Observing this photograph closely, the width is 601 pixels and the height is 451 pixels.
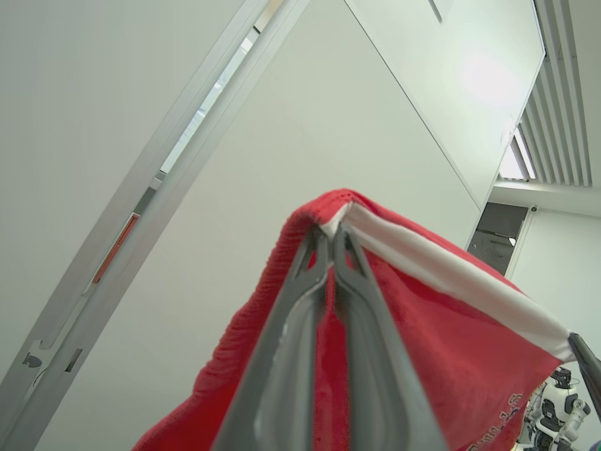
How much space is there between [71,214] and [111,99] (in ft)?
0.509

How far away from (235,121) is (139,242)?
233mm

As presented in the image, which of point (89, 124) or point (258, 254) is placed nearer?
point (89, 124)

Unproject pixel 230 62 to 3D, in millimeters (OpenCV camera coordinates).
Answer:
(-105, -245, 457)

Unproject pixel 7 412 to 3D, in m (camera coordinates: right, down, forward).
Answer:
(-0.384, 0.245, 0.404)

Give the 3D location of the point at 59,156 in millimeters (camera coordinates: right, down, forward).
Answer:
(-294, -84, 380)

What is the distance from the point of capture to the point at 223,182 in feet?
1.641

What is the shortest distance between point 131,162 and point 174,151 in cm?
5.9

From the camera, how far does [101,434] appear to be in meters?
0.476

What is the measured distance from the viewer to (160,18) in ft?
1.301

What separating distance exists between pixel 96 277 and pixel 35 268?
0.068m

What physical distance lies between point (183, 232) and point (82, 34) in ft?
0.919

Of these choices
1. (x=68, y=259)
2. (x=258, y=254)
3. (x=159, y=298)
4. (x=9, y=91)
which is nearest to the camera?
(x=9, y=91)

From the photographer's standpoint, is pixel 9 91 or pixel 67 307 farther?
pixel 67 307

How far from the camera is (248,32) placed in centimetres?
46.0

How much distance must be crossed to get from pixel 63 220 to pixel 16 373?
209 millimetres

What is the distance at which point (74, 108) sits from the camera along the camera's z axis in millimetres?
376

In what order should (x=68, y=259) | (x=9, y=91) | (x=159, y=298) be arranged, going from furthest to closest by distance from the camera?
(x=159, y=298)
(x=68, y=259)
(x=9, y=91)

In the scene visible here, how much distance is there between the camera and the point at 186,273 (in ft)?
1.640

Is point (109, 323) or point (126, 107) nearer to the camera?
point (126, 107)

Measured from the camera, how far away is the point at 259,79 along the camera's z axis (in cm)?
49.3

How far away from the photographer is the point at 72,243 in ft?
1.344

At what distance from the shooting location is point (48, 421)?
434 millimetres
